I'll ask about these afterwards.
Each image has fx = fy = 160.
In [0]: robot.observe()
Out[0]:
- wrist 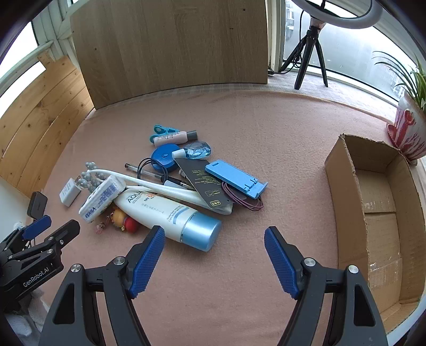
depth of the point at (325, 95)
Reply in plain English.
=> Along the camera's viewing axis, the point at (325, 95) is 317 millimetres out.
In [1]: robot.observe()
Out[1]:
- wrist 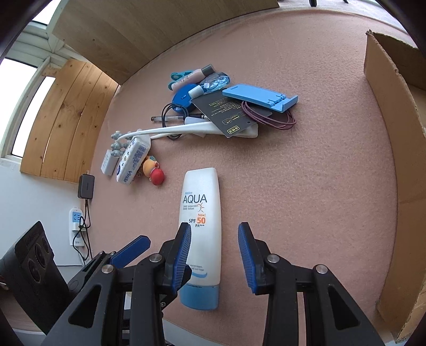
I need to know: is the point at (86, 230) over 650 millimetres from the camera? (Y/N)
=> N
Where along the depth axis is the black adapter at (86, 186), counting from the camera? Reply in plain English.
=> Relative to the camera, the black adapter at (86, 186) sits at a depth of 347 millimetres.
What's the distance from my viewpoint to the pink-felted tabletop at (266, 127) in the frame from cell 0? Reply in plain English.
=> The distance from the camera to the pink-felted tabletop at (266, 127) in the frame from cell 0 is 260 millimetres.
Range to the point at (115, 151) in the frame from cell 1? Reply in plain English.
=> From where the picture was taken, the point at (115, 151) in the frame from cell 1 is about 235 millimetres away.
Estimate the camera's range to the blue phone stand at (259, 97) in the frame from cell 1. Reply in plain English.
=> The photo places the blue phone stand at (259, 97) in the frame from cell 1 at a depth of 141 millimetres.
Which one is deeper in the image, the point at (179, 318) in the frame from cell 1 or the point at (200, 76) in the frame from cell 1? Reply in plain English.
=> Given the point at (200, 76) in the frame from cell 1 and the point at (179, 318) in the frame from cell 1, the farther one from the lens is the point at (200, 76) in the frame from cell 1.
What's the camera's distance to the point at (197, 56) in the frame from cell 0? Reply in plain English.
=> From where the picture was taken, the point at (197, 56) in the frame from cell 0 is about 305 millimetres away.
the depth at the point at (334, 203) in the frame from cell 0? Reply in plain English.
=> From where the picture was taken, the point at (334, 203) in the frame from cell 0 is about 174 millimetres away.
